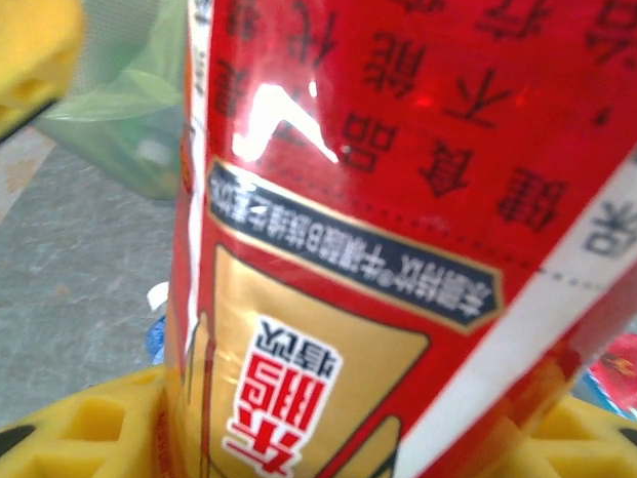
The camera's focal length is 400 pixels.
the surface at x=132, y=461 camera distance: 60 millimetres
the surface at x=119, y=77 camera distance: 284 millimetres
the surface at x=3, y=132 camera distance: 125 millimetres
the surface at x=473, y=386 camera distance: 50 millimetres
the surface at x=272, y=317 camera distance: 52 millimetres
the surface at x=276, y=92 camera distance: 46 millimetres
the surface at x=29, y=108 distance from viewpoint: 123 millimetres
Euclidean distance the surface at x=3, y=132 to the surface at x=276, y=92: 124 millimetres
